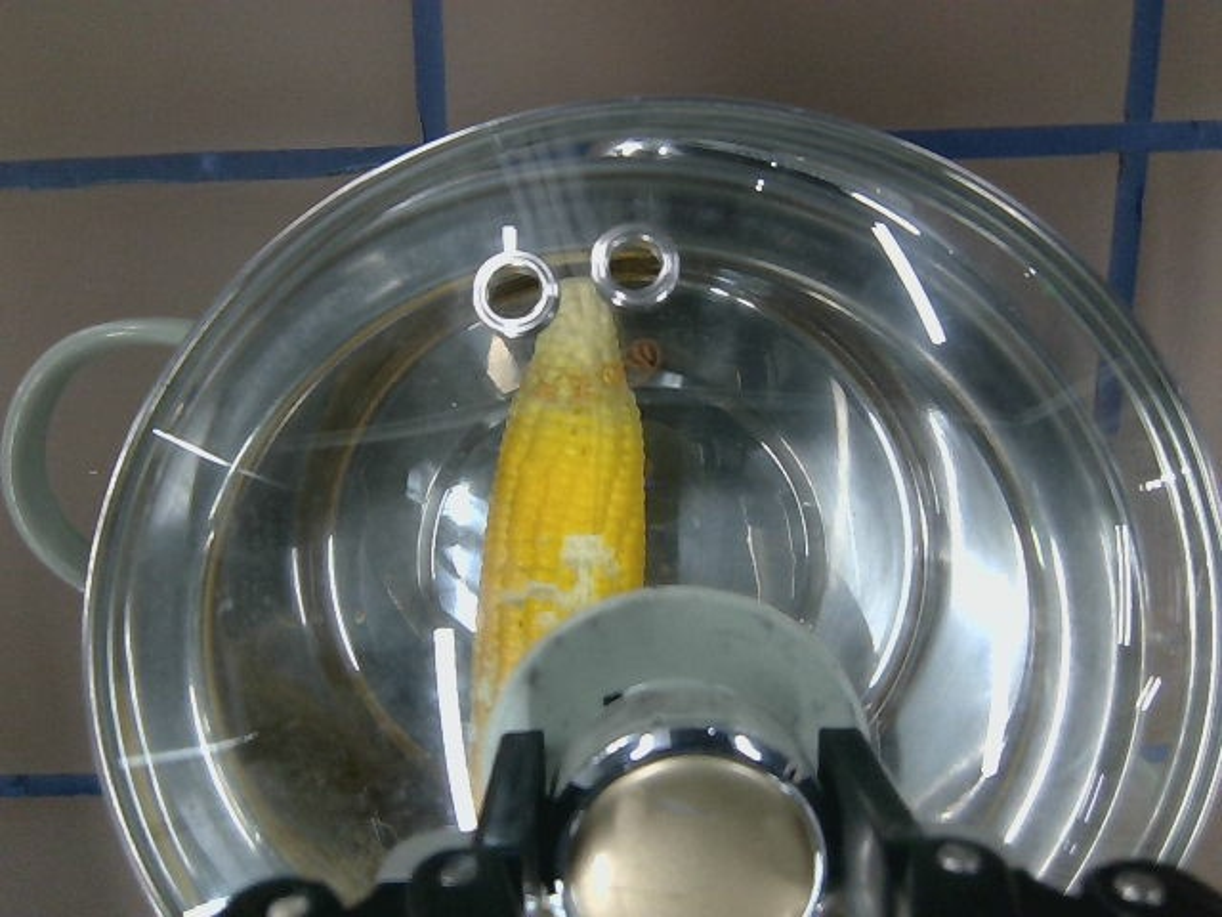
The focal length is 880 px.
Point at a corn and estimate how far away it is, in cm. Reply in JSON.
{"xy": [566, 511], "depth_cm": 23.8}
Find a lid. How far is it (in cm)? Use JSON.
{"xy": [923, 444], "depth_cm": 24.4}
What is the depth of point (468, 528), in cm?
28.0
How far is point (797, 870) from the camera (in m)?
0.129
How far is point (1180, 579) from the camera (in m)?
0.187
